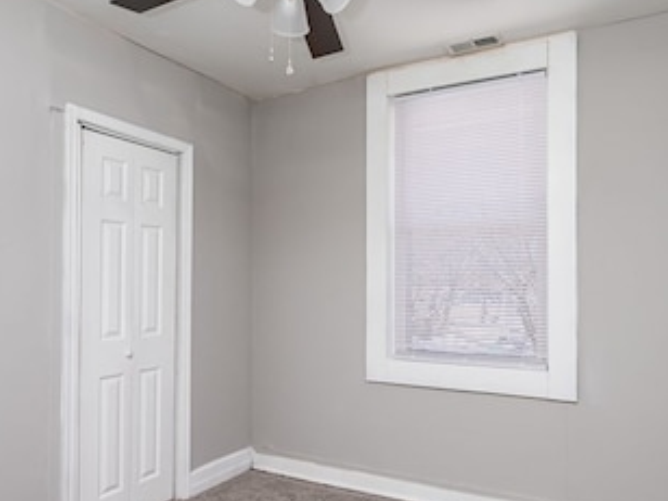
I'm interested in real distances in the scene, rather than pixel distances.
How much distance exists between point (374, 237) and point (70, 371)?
5.88 ft

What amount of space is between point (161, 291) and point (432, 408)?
5.75ft

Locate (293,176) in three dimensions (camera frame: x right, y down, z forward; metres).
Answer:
(-0.25, -0.49, 3.69)

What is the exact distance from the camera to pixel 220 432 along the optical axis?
347cm

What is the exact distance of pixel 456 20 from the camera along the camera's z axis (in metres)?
2.69

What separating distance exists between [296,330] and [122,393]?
45.3 inches

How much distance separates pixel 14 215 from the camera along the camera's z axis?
2485 mm

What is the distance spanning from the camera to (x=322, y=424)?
3.44 metres

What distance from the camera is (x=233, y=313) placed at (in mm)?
3654

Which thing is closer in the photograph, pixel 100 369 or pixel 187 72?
pixel 100 369

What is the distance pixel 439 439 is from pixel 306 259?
1451mm

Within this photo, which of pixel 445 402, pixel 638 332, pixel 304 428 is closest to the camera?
pixel 638 332

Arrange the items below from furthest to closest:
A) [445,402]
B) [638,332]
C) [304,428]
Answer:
[304,428], [445,402], [638,332]

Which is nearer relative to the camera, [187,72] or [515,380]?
[515,380]

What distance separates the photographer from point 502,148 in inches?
114

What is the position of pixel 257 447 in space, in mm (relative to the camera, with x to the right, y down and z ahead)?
(-525, 1411, 3693)

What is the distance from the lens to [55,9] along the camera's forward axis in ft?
8.86

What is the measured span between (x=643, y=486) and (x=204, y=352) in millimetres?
2589

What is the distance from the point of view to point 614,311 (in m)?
2.52

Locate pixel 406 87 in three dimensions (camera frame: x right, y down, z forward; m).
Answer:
(0.46, -0.97, 3.22)

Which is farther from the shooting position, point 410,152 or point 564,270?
point 410,152

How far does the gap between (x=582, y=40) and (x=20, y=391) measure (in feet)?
10.6

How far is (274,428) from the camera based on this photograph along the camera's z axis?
11.9 feet
